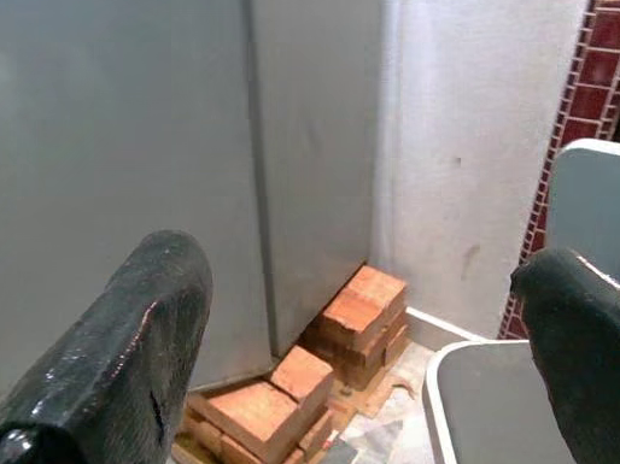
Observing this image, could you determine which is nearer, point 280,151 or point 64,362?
point 64,362

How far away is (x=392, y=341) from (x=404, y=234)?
24.6cm

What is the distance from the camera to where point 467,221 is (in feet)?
3.14

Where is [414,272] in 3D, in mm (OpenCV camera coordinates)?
(237, 92, 1092)

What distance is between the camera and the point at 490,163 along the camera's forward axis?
0.89 meters

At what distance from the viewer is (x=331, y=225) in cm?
90.0

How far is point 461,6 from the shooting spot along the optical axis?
2.652 ft

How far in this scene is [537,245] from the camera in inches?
34.37

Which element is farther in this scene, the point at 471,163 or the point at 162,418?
the point at 471,163

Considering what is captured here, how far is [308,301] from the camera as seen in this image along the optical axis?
2.955ft

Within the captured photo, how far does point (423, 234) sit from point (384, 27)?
1.370 ft

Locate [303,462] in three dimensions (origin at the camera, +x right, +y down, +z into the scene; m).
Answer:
(-0.012, 0.419, 0.871)

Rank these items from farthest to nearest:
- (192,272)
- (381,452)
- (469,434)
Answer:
(381,452), (469,434), (192,272)

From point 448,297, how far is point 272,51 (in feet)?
2.25

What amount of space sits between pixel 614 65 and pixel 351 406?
0.77 metres

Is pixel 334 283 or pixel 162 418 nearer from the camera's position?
pixel 162 418

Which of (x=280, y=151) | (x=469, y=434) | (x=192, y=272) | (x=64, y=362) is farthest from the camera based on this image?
(x=280, y=151)

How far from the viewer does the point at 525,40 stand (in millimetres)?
768

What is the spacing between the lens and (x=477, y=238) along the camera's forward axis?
3.150 feet

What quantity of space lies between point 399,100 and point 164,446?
93.1cm

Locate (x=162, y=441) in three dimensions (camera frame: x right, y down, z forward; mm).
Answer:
(-22, 32, 74)

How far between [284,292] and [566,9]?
0.61m

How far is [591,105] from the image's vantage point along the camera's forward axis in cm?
73.0
